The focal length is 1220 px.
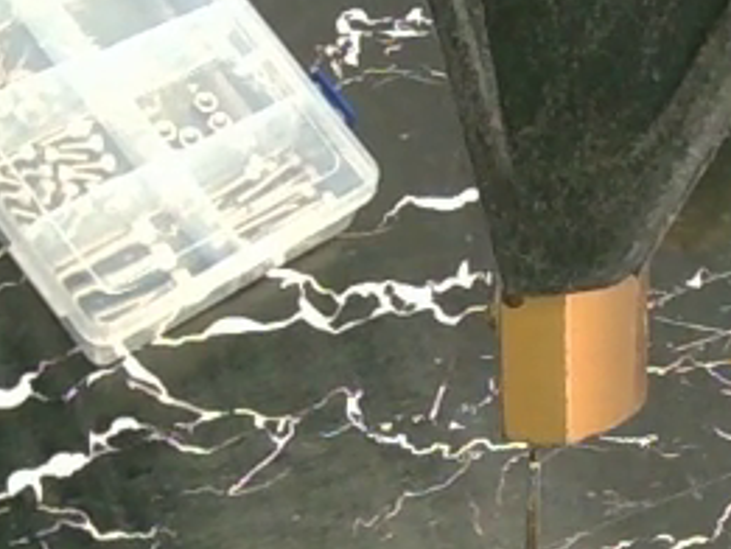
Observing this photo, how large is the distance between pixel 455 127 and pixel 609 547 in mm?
206

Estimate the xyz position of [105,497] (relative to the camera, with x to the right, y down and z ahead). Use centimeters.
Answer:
(-9.6, 8.4, 46.4)

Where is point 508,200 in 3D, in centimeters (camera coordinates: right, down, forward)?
(1.3, -0.7, 11.1)

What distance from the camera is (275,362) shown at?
504 mm

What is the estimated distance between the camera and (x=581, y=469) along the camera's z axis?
0.511 m

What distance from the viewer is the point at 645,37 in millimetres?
101

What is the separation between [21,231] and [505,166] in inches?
14.85

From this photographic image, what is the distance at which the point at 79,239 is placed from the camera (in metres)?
0.467

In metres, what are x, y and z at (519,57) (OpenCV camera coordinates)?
(0.014, -0.019, 0.108)

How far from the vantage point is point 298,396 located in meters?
0.499

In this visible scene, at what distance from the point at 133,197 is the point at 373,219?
0.111m

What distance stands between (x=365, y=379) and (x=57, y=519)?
13.2cm

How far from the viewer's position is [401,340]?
1.706ft

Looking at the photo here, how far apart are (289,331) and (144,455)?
3.10 inches

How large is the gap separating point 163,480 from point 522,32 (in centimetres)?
38.9

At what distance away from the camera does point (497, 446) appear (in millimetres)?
507

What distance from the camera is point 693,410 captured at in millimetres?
536

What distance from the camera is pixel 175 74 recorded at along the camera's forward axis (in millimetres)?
508
